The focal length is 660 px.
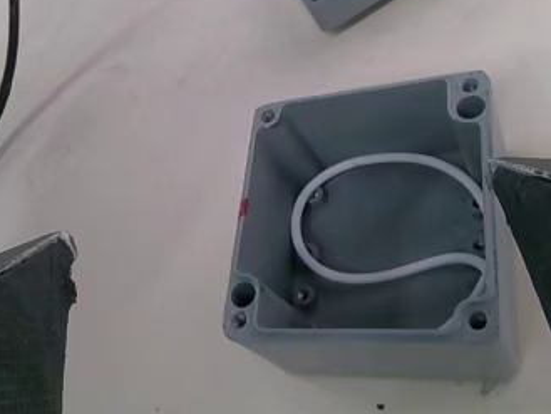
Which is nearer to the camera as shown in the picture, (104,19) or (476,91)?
(476,91)

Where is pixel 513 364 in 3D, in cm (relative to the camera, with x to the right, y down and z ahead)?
(6.3, 4.2, 18.1)

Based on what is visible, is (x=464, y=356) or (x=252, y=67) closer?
(x=464, y=356)

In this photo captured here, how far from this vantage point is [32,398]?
82 millimetres

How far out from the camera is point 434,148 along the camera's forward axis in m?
0.203

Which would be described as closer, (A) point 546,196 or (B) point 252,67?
(A) point 546,196

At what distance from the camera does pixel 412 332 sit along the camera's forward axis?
156 mm

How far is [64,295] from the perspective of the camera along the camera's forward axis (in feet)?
0.332

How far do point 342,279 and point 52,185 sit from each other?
0.145 metres

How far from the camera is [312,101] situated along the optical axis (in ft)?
0.641

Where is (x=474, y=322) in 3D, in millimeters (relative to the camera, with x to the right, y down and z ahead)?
(46, 27, 156)

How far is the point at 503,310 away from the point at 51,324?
108mm

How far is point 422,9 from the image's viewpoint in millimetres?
257

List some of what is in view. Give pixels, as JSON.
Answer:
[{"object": "wire", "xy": [382, 275]}]

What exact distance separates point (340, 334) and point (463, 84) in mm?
74

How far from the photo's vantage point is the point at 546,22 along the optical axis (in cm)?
23.6

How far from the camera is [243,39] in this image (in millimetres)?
283

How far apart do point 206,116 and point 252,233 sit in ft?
0.304
